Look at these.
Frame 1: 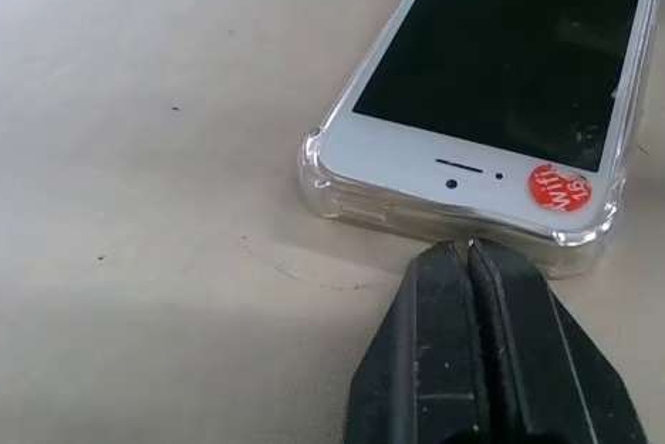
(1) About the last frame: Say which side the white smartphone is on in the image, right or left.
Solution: right
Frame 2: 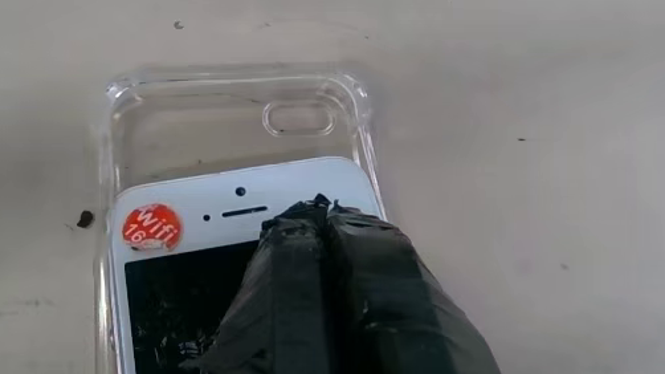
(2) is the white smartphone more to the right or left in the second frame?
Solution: left
